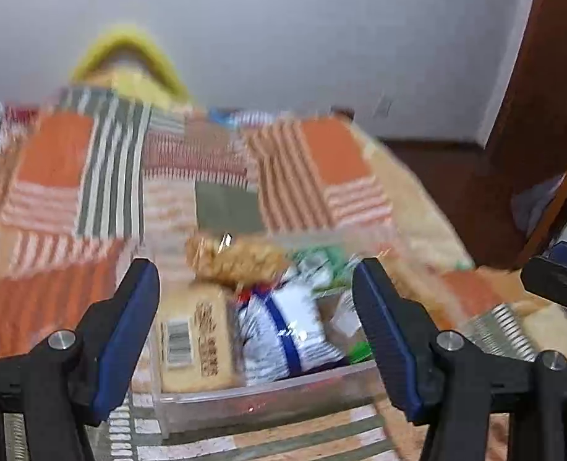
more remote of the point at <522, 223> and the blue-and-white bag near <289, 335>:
the point at <522, 223>
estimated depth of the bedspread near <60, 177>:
541 mm
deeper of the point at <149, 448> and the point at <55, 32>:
the point at <55, 32>
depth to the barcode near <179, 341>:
245 mm
